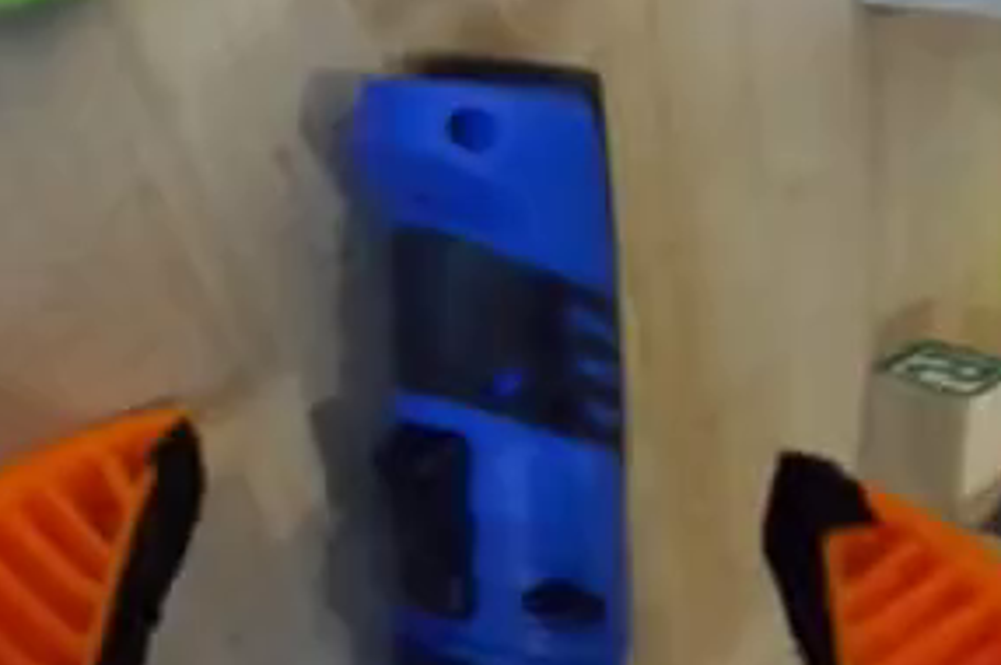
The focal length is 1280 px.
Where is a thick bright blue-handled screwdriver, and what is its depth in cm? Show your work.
Location: (491, 509)
Opposite edges: (380, 564), (624, 552)
Size in the image = sqrt((624 - 380)^2 + (564 - 552)^2) = 244 px
Physical size: about 4.2 cm
Distance from the camera = focal length * physical size / size in the image = 1280 * 4.2 / 244 = 22.0 cm
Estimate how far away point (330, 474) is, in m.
0.23
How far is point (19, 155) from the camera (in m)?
0.17
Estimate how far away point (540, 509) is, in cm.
20.9
